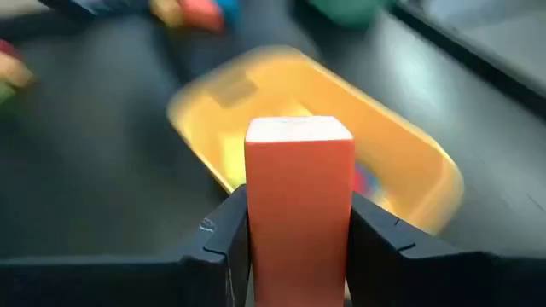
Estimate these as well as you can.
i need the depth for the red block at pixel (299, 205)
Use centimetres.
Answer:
7.8 cm
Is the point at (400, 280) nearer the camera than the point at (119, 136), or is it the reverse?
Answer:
The point at (400, 280)
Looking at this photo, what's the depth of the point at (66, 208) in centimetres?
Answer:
27.2 cm
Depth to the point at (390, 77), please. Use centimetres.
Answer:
38.9 cm
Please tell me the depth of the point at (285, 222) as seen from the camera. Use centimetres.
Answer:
7.9 cm
